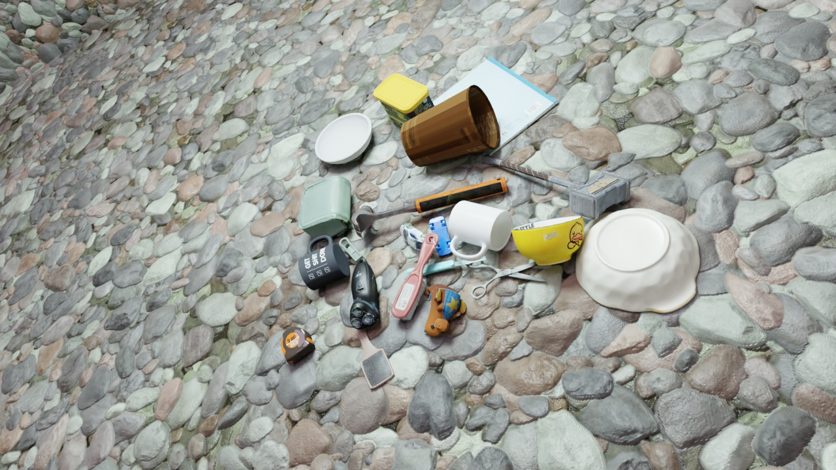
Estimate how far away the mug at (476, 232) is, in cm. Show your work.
Edge pixels: (447, 227), (512, 227)
True span ≈ 11.7 cm
Span in the image = 512 − 447 = 65 px
Focal length ≈ 600 px
Distance = focal length × true span / span in the image = 600 × 11.7 / 65 = 108.0 cm
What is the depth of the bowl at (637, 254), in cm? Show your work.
Edge pixels: (576, 260), (700, 260)
True span ≈ 19.5 cm
Span in the image = 700 − 576 = 124 px
Distance = focal length × true span / span in the image = 600 × 19.5 / 124 = 94.4 cm
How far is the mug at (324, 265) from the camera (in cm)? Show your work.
Edge pixels: (299, 274), (346, 254)
True span ≈ 10.0 cm
Span in the image = √((346 − 299)² + (274 − 254)²) = 51 px
Distance = focal length × true span / span in the image = 600 × 10.0 / 51 = 117.6 cm
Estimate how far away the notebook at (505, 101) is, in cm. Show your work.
Edge pixels: (433, 101), (557, 103)
True span ≈ 27.0 cm
Span in the image = √((557 − 433)² + (103 − 101)²) = 124 px
Distance = focal length × true span / span in the image = 600 × 27.0 / 124 = 130.6 cm
